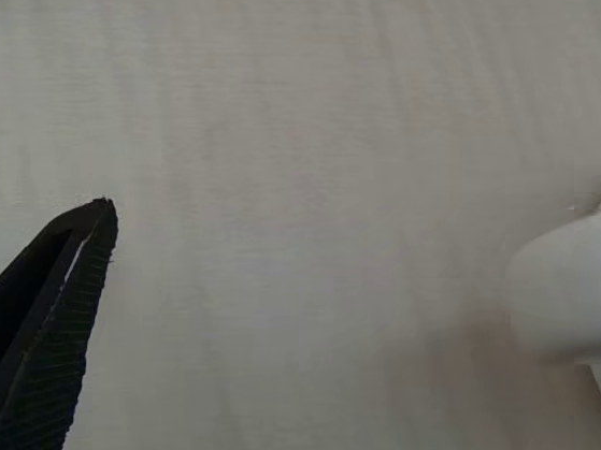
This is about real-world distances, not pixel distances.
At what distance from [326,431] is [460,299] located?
0.136 feet

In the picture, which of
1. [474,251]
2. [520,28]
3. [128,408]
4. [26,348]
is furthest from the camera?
[520,28]

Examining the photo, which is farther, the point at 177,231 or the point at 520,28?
the point at 520,28

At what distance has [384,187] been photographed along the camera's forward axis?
6.20 inches

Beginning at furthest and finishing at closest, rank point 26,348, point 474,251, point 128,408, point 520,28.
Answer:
point 520,28 → point 474,251 → point 128,408 → point 26,348

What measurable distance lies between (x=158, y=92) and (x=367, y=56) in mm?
50

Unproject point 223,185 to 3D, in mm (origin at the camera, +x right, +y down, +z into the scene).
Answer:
(-17, -8, 151)

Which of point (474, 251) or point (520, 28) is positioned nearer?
point (474, 251)

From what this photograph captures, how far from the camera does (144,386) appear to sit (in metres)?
0.134

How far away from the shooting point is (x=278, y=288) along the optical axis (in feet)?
0.477

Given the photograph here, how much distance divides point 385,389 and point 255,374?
27 mm

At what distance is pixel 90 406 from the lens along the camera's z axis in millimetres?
131

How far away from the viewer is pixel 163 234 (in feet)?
0.474

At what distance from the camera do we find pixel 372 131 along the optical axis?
162 millimetres

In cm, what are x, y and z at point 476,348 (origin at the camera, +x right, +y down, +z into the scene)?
(3.8, 2.7, 14.9)

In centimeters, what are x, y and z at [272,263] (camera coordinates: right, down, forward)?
(-0.6, 0.8, 14.7)

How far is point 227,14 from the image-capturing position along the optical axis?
165 mm

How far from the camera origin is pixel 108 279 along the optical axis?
0.457ft

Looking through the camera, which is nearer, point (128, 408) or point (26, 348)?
point (26, 348)

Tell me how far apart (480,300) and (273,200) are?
0.165 ft

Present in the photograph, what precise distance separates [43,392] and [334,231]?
0.252 ft

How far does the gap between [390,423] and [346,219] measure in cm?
4.4

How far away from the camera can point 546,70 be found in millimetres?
177
